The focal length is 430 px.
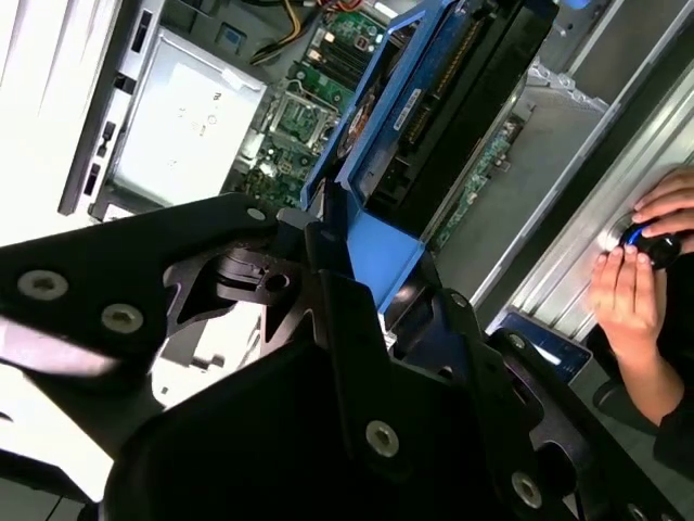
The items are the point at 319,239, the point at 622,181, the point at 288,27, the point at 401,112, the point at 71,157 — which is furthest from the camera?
the point at 622,181

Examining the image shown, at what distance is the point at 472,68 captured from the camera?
12.2 centimetres

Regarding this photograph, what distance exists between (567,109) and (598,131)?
85 millimetres

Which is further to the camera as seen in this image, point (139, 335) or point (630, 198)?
point (630, 198)

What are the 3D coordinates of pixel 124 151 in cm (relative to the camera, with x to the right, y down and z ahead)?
(-16.5, -8.0, 31.8)

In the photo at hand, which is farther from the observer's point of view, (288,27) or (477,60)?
(288,27)

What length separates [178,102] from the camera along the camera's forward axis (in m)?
0.308

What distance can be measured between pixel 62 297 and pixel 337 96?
42.0cm

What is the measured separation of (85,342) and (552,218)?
356 mm

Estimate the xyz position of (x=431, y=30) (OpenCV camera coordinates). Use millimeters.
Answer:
(27, -72, 135)

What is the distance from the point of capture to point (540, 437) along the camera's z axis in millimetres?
104

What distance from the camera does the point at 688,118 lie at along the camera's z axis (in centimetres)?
49.6

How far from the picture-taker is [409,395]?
82mm

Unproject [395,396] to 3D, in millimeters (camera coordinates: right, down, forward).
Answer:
(9, 24, 74)

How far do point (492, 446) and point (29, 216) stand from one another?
580 millimetres

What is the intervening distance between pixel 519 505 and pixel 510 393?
1.05 inches

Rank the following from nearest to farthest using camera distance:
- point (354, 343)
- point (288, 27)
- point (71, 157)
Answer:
point (354, 343)
point (71, 157)
point (288, 27)

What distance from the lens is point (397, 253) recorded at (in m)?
0.132

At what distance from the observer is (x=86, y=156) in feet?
1.008

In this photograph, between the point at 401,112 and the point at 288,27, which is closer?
the point at 401,112

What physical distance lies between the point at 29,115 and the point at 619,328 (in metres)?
0.750

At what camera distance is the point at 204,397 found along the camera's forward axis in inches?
2.58

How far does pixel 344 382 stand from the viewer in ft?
0.233
